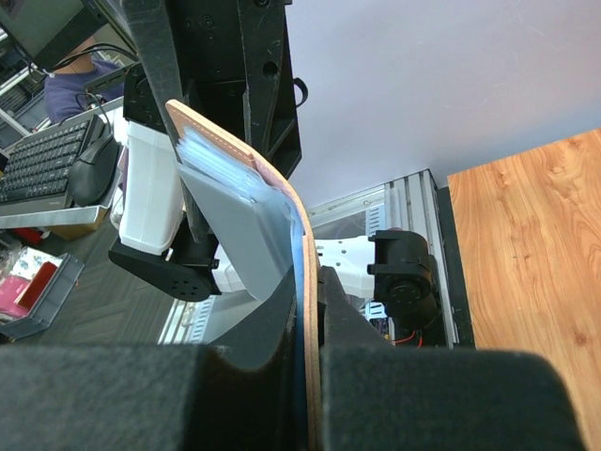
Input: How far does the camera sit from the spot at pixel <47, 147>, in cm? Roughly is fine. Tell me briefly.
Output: About 67 centimeters from the camera.
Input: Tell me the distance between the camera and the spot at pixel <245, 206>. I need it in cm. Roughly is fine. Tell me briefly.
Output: Looks like 15 centimeters.
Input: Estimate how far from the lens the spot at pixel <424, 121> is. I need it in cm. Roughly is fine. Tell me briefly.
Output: 68 centimeters, roughly.
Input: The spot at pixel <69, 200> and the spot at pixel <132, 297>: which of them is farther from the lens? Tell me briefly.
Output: My answer is the spot at pixel <132, 297>.
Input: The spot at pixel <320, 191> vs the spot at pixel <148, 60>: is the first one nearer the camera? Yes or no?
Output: No
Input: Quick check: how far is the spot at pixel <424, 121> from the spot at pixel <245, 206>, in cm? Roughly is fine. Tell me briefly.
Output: Around 60 centimeters, point to point.
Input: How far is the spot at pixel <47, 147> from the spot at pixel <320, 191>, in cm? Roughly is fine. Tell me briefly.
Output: Looks like 47 centimeters.
